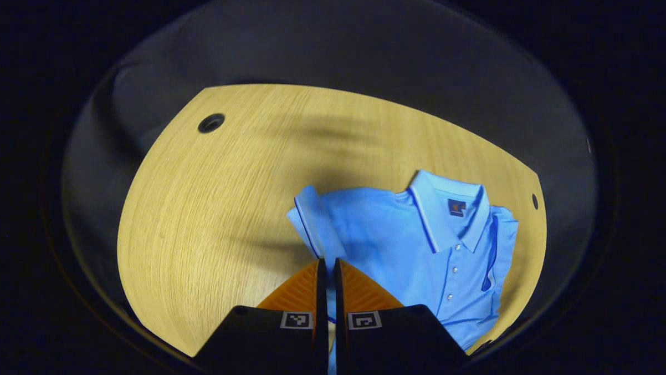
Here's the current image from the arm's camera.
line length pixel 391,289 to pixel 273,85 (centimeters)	44.1
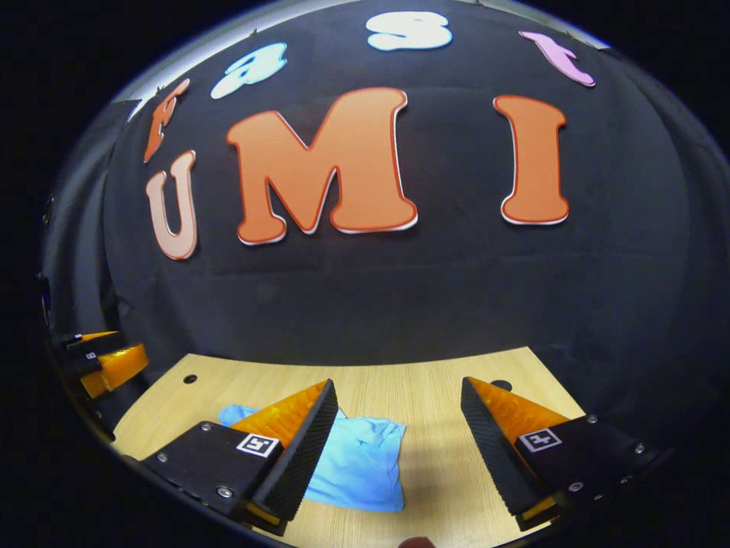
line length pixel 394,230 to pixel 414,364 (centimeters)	35.8
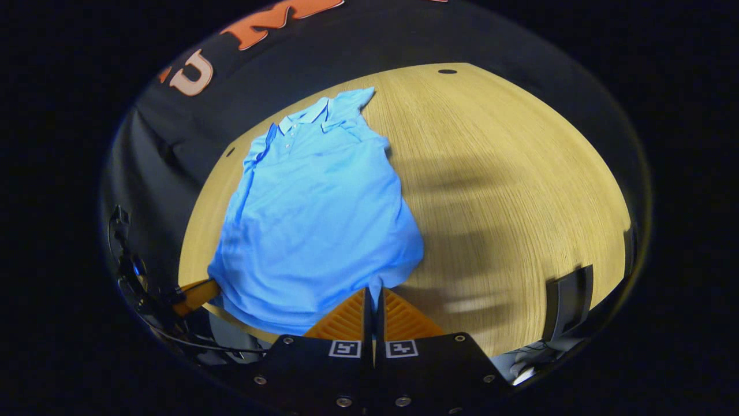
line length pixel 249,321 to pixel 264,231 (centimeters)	14.3
